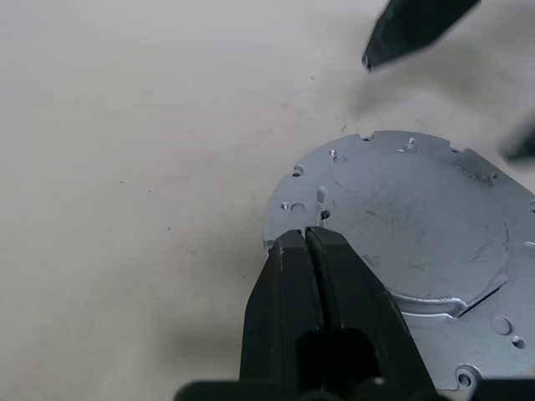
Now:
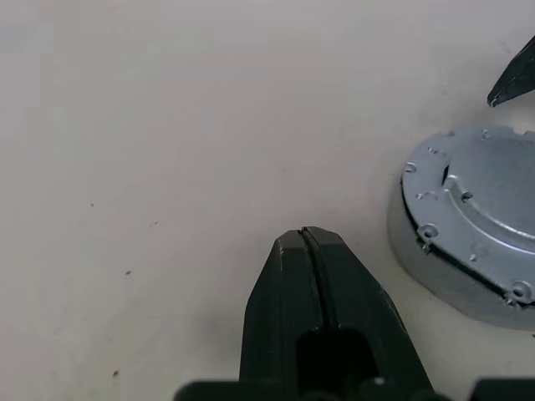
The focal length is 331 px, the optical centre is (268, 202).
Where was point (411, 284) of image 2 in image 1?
hidden
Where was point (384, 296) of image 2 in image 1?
on the gripper
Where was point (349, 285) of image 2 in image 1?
on the gripper
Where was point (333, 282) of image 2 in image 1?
on the gripper
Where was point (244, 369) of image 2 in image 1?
on the gripper
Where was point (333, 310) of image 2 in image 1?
on the gripper
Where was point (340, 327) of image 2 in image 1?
on the gripper
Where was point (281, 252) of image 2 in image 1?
on the gripper
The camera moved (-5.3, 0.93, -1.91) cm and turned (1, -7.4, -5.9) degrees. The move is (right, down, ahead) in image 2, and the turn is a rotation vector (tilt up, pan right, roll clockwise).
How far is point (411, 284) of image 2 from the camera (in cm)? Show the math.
Match in image 1: hidden, so can't triangulate
Depth ≈ 14.0 cm
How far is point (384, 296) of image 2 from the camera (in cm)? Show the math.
Match in image 1: it moves with the camera, so can't triangulate
Depth ≈ 6.6 cm
